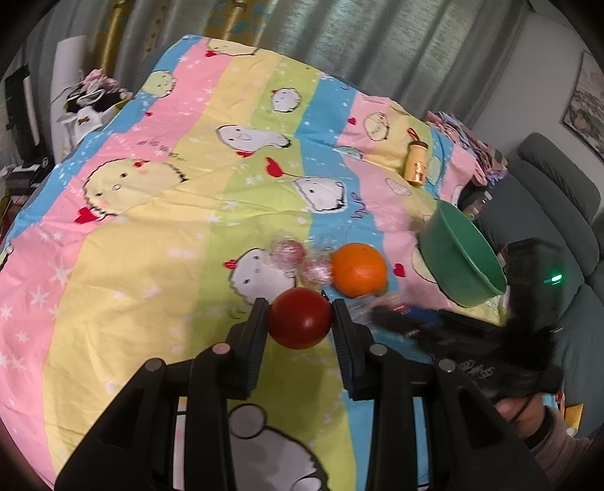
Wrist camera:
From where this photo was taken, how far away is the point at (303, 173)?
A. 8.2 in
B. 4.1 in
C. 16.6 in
C. 16.6 in
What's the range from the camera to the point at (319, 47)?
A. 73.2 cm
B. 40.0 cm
A. 73.2 cm
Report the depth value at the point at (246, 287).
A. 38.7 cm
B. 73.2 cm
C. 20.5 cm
C. 20.5 cm
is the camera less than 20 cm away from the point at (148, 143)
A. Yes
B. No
B. No
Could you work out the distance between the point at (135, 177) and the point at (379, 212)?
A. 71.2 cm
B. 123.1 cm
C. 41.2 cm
C. 41.2 cm
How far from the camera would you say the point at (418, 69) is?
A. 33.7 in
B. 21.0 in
A. 33.7 in
